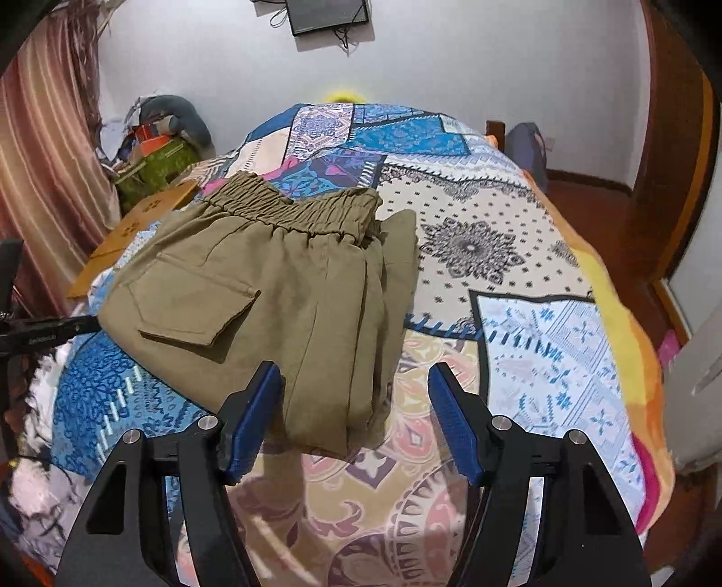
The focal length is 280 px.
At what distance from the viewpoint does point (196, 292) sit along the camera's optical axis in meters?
0.145

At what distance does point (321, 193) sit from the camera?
310 mm

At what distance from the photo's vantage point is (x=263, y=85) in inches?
46.81

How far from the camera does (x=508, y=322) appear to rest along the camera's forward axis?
0.184 m

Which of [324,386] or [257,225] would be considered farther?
[257,225]

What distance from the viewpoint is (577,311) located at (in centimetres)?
17.8

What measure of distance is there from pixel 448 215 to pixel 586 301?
180 millimetres

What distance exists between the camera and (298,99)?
4.140ft

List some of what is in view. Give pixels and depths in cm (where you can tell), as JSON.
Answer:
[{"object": "red floor", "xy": [600, 212]}, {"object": "pants", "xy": [271, 294], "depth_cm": 14.2}]

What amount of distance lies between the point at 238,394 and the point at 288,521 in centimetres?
6.7

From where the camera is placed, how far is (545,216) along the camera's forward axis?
27.5 centimetres

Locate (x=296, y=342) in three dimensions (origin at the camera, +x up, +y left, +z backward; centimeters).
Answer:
(-2.0, 2.7, -12.9)

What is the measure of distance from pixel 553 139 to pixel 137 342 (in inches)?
79.26

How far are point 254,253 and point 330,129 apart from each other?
0.619m

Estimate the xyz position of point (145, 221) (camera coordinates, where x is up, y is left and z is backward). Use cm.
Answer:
(23.7, 63.1, -65.2)

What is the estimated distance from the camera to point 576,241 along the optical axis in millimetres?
261

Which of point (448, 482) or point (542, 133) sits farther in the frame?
point (542, 133)

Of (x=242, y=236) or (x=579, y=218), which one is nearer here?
(x=242, y=236)
